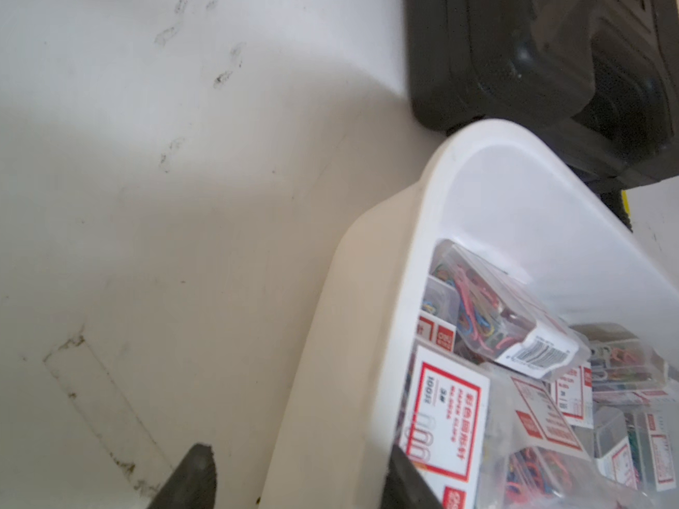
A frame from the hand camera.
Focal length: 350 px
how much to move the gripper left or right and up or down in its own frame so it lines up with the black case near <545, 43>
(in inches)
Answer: It's 4.3 in to the right and 4.0 in up in the gripper's frame.
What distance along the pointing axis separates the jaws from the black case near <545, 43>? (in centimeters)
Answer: Something like 11.5 cm.
